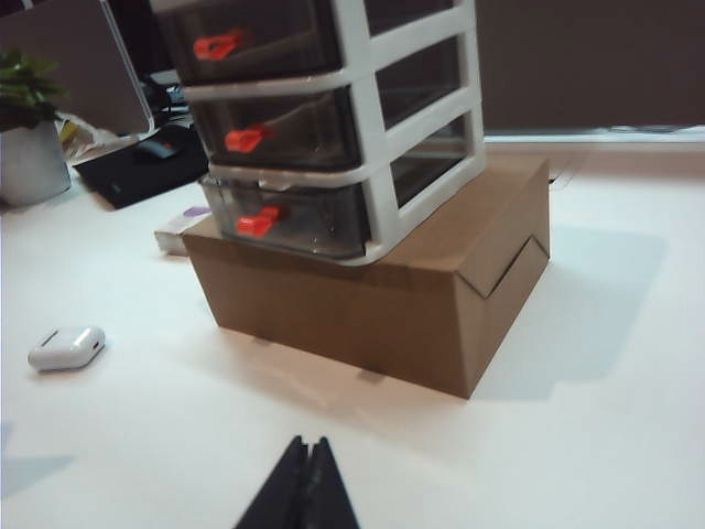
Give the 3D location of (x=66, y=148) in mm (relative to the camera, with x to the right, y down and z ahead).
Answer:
(-743, -291, 1280)

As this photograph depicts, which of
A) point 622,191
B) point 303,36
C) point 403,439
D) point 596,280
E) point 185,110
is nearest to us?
point 303,36

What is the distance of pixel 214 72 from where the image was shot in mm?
292

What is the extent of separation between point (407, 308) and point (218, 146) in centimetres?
15.8

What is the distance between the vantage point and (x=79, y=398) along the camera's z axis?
39.2 centimetres

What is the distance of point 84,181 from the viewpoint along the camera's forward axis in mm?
1029

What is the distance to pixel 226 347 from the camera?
1.346 feet

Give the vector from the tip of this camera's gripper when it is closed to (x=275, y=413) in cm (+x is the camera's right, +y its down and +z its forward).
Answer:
(-4.6, 6.3, 23.6)

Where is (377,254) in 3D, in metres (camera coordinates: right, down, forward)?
(0.011, -0.005, 0.292)

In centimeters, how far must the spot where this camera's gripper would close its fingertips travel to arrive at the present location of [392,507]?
18.5

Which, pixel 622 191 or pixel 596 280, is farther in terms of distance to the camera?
pixel 622 191

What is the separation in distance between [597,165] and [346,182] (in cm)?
41.8

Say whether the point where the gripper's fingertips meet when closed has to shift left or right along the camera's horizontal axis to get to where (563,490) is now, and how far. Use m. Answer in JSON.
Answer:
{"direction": "right", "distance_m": 0.109}

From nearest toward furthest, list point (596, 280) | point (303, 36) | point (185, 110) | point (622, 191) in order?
1. point (303, 36)
2. point (596, 280)
3. point (622, 191)
4. point (185, 110)

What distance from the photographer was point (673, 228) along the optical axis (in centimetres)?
42.9

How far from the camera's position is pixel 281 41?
0.257 m

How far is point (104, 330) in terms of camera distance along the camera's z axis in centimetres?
47.8

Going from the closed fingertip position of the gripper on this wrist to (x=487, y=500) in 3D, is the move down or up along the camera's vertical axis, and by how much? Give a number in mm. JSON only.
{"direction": "down", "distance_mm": 81}

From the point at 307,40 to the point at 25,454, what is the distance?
1.092ft

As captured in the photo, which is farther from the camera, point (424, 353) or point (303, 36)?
point (424, 353)

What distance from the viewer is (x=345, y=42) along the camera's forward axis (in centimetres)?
24.5

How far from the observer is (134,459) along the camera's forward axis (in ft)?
1.061

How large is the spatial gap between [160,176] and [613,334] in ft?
2.499

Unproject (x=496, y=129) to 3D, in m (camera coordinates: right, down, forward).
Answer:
(0.194, -0.188, 0.708)

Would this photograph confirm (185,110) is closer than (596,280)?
No

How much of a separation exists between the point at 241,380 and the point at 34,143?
0.808 m

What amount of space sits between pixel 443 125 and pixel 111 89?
4.005 feet
